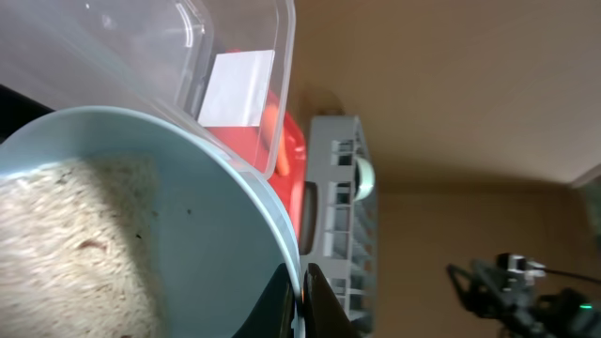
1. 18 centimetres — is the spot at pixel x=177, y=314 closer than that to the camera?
yes
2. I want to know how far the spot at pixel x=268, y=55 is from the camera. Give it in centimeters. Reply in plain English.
The distance between the lens and the spot at pixel x=268, y=55 is 27.6 centimetres.
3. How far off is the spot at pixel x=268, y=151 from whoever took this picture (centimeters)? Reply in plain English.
From the viewpoint of this photo, the spot at pixel x=268, y=151 is 23.7 centimetres away.
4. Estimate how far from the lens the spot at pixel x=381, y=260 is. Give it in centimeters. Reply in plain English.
The estimated depth of the spot at pixel x=381, y=260 from the camera is 116.7 centimetres.
